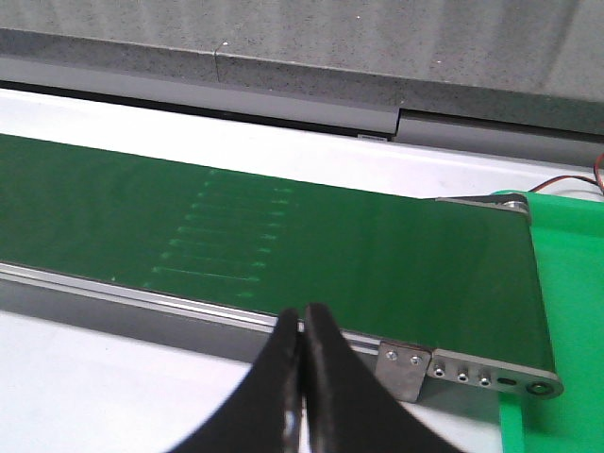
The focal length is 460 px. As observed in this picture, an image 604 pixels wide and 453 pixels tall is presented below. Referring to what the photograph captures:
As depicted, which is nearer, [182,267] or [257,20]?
[182,267]

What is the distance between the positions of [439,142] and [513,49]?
0.142 m

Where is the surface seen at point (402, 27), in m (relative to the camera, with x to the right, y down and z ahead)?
(0.135, -0.246, 0.612)

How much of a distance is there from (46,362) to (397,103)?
431 millimetres

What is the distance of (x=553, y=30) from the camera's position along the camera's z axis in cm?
61.9

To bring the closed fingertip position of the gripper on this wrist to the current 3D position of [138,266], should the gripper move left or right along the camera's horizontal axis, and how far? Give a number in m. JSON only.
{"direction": "left", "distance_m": 0.123}

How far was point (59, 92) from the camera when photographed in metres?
0.651

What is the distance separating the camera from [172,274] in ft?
1.125

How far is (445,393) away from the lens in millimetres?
350

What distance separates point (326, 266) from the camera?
351 millimetres

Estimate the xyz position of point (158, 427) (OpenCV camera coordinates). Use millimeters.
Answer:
(-98, 148, 327)

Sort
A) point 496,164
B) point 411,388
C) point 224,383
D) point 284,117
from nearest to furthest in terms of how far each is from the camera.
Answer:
point 411,388 < point 224,383 < point 496,164 < point 284,117

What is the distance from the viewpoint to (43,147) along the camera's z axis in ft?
1.479

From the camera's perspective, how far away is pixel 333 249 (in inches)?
14.33

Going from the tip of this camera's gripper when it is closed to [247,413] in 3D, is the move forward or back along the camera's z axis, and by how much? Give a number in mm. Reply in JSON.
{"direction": "back", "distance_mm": 47}

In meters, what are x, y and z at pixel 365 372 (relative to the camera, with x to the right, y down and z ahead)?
(0.012, 0.028, 0.082)

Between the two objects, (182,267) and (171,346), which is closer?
(182,267)

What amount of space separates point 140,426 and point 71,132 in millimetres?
405

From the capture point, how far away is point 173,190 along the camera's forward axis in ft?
1.344

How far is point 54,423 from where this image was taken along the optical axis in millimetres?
328

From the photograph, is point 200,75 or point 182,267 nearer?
point 182,267

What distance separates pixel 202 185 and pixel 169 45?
23.8 centimetres

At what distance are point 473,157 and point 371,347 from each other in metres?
0.340

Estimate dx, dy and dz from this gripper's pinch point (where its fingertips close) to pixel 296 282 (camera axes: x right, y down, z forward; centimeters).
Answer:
(-0.5, 1.7, 22.3)

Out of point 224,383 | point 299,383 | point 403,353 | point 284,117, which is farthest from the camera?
point 284,117

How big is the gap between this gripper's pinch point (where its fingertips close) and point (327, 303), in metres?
0.213

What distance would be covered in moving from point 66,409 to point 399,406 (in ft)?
1.109
